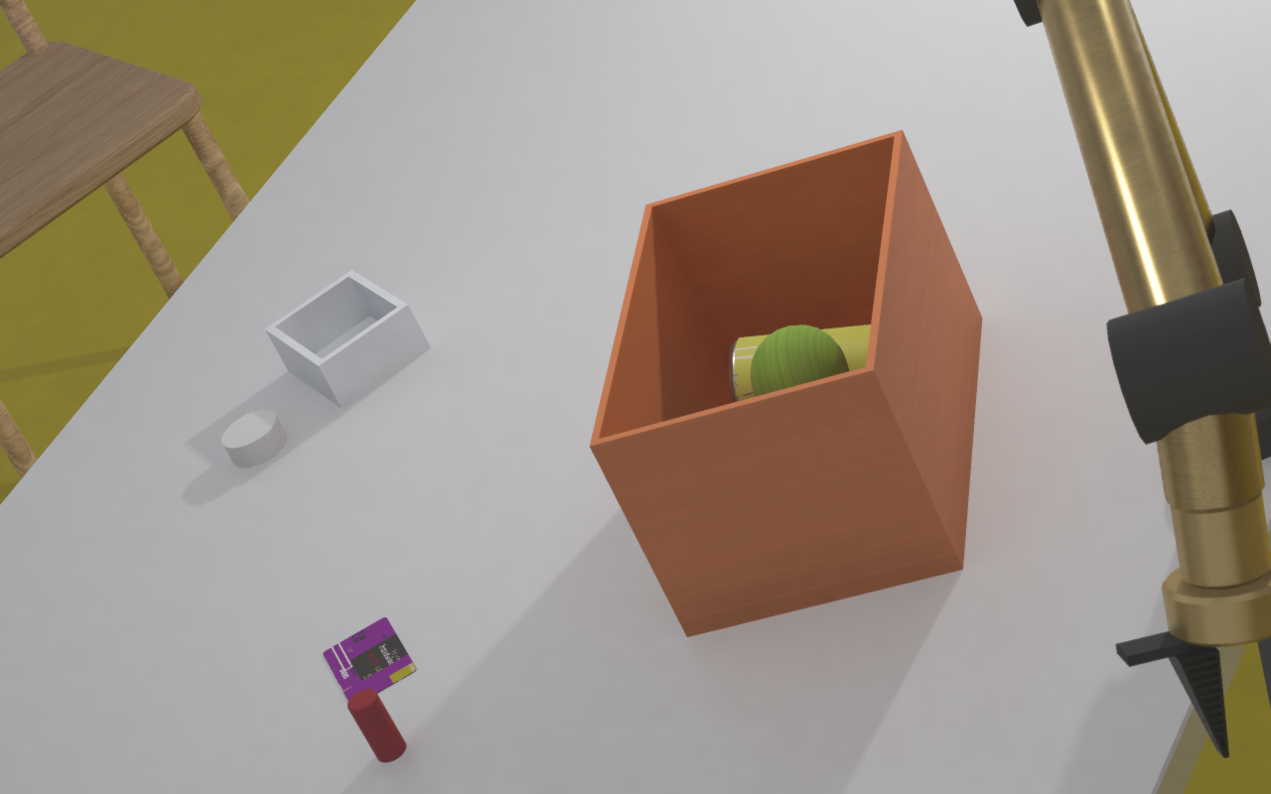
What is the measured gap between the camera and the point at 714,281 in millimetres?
2473

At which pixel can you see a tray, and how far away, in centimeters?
(348,338), 283.7 centimeters

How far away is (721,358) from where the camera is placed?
8.218 ft

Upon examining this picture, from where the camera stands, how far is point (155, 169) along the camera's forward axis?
16.176 feet

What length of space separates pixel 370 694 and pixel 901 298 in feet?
1.49

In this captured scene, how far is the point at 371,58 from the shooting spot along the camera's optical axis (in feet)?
10.84

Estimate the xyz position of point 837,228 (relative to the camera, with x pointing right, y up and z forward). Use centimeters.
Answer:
(14.7, 12.2, 243.3)

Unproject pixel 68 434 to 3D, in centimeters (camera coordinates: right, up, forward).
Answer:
(-49.3, -3.2, 291.0)

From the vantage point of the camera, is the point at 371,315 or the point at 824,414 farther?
the point at 371,315

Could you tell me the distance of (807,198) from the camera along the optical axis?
2.42 meters

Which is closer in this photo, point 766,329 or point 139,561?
point 766,329

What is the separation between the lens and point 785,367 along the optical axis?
88.34 inches

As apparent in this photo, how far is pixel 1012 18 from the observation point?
283.0 centimetres

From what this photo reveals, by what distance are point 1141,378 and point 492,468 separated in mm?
991

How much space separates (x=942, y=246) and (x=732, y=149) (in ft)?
1.53

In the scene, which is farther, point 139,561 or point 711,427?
point 139,561

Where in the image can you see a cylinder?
[376, 726]

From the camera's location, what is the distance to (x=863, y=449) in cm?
218.0

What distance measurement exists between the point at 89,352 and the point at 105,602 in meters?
1.91
